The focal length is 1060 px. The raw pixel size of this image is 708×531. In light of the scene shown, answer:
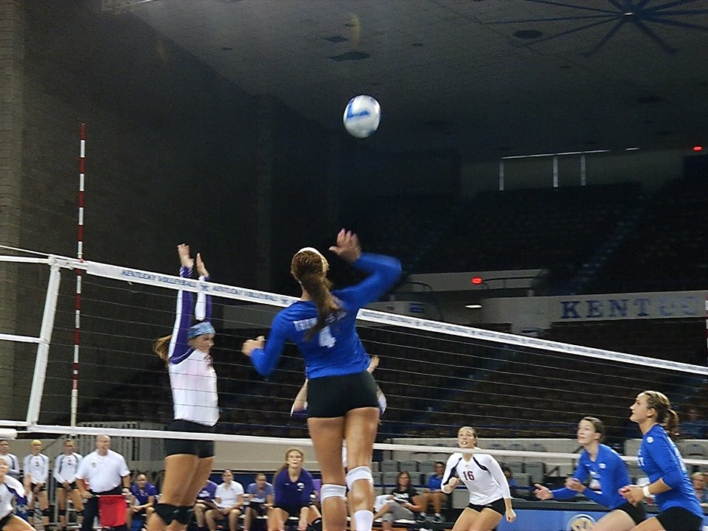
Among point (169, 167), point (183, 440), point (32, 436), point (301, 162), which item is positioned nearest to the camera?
point (183, 440)

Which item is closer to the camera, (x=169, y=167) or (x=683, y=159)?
(x=169, y=167)

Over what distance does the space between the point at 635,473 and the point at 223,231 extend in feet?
34.1

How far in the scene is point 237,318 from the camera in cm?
2240

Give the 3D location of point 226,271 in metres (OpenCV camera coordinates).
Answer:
(-2.72, 0.12, 22.80)

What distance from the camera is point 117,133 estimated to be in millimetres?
19114

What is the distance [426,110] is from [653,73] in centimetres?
496

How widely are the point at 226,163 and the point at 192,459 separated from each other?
54.8 feet

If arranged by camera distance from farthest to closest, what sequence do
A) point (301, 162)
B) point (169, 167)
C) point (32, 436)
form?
point (301, 162)
point (169, 167)
point (32, 436)

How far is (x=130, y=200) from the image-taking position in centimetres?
1956

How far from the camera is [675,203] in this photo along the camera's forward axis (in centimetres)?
2462

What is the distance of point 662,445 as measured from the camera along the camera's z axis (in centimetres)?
640

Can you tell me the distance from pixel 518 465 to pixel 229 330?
26.2 feet

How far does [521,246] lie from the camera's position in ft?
80.7

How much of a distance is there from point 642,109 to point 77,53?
12.2 m

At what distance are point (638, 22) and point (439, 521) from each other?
888cm

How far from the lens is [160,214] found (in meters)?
20.6

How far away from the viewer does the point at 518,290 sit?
73.2 feet

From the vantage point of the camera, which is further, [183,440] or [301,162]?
[301,162]

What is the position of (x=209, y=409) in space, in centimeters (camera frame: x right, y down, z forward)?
(-86, 86, 636)

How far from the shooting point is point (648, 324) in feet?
68.9

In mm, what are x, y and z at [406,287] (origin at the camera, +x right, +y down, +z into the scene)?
(1186, 506, 23901)

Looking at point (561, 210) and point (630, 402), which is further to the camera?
point (561, 210)
